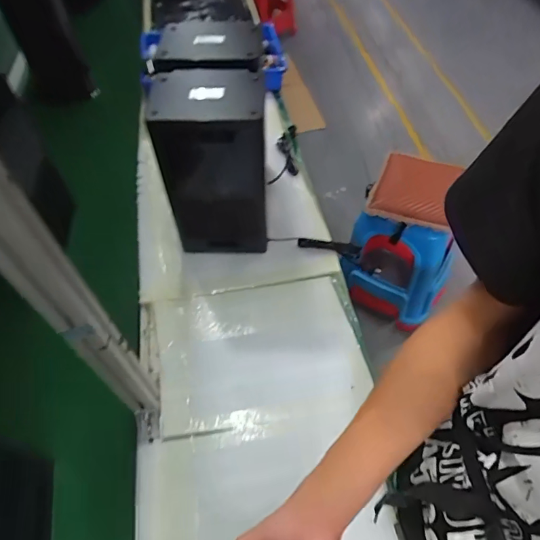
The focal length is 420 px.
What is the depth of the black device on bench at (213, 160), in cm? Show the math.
Opposite edges: (205, 69), (207, 252)
True size ≈ 36.2 cm
Size in the image = √((207 - 205)² + (252 - 69)²) = 183 px
Depth = focal length · true size / size in the image = 420 · 36.2 / 183 = 83.1 cm
